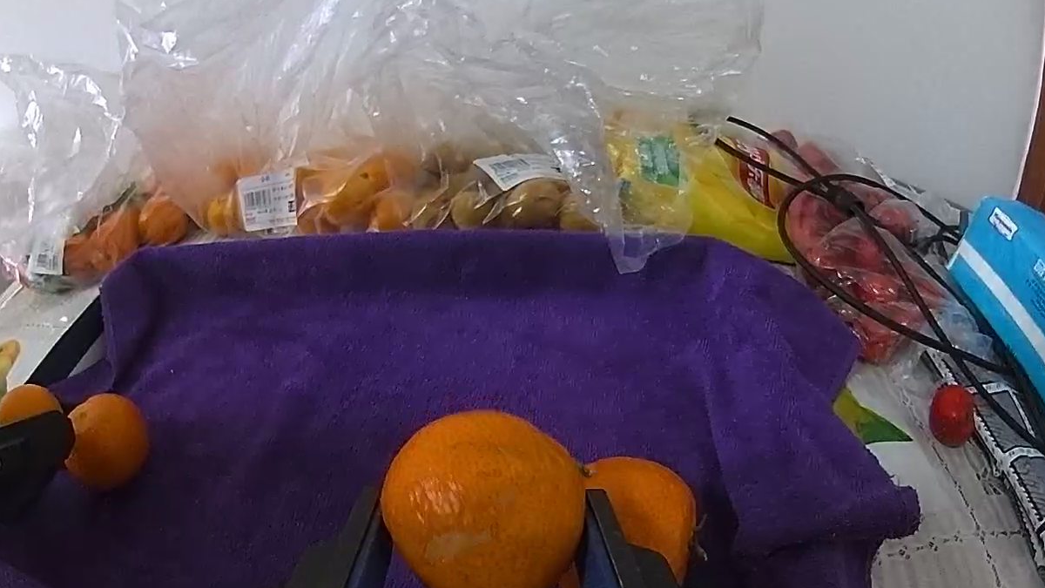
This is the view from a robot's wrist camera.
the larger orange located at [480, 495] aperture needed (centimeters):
4.0
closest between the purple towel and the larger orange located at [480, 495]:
larger orange
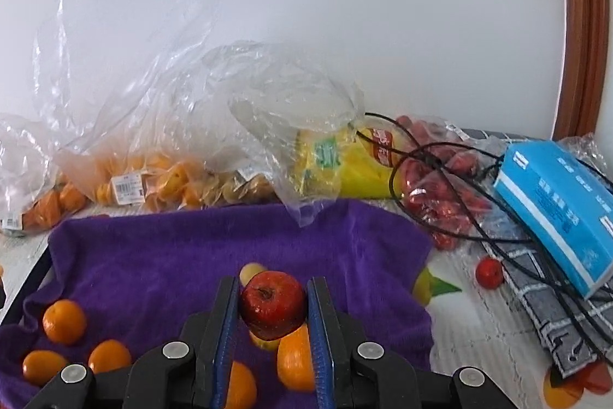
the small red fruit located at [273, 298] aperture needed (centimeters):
2.2
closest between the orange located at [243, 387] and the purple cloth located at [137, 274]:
orange
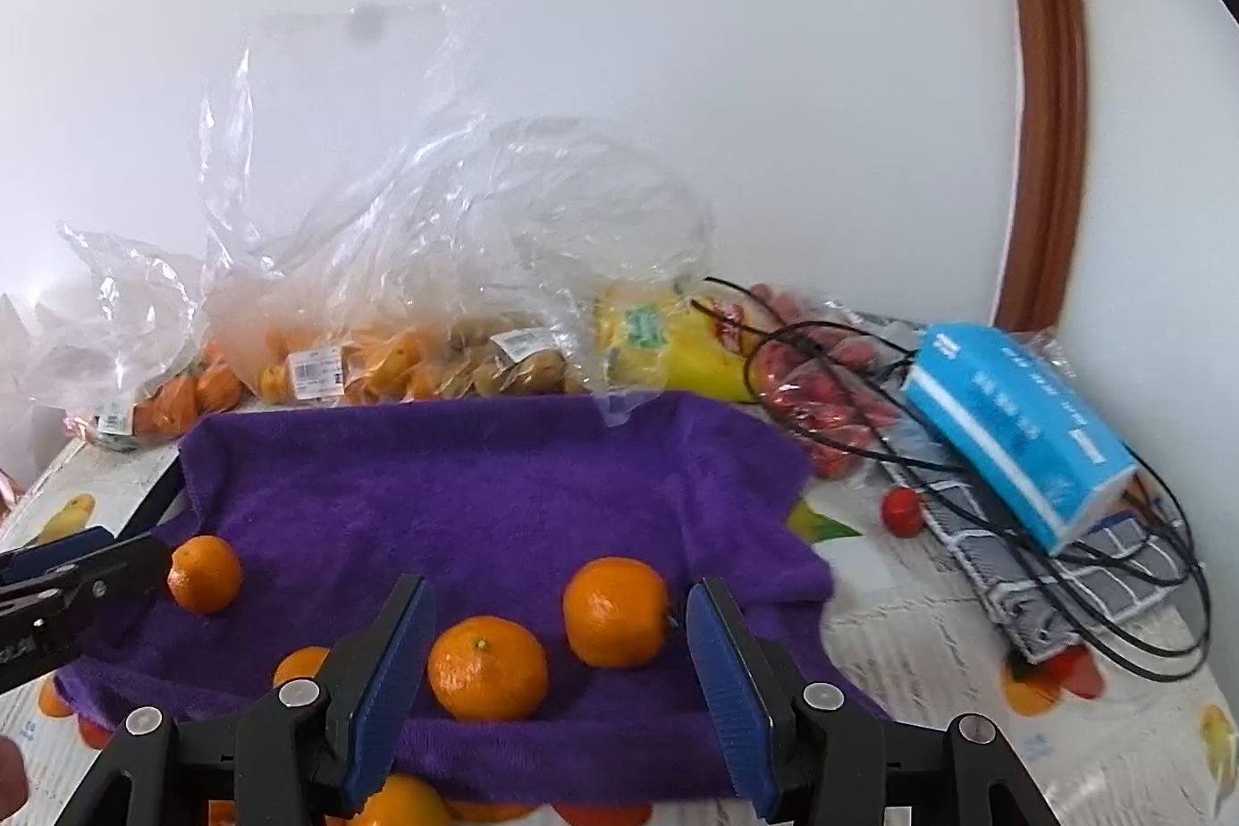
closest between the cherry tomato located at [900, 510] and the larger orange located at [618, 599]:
larger orange
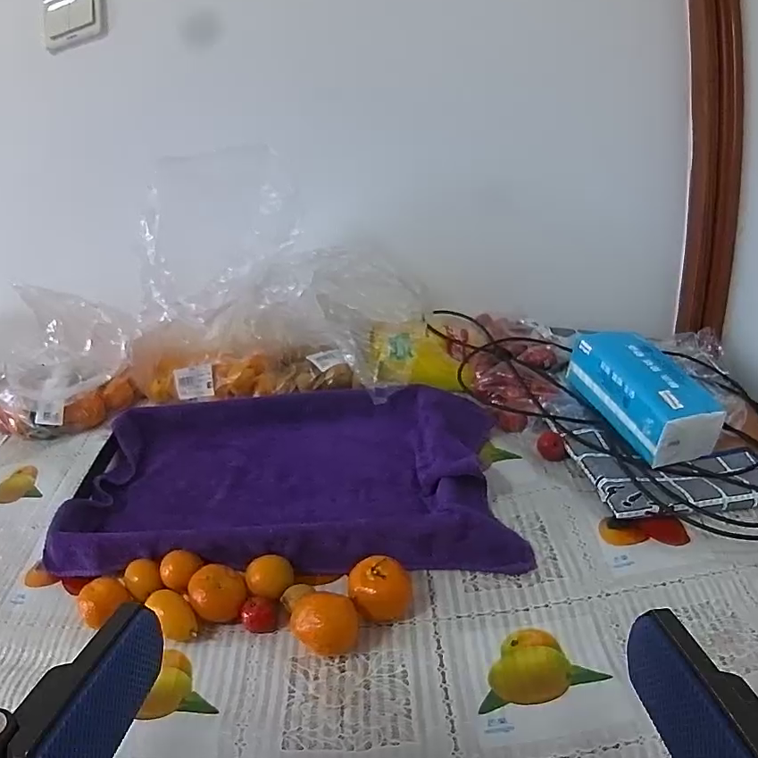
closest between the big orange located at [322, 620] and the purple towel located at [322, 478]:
big orange
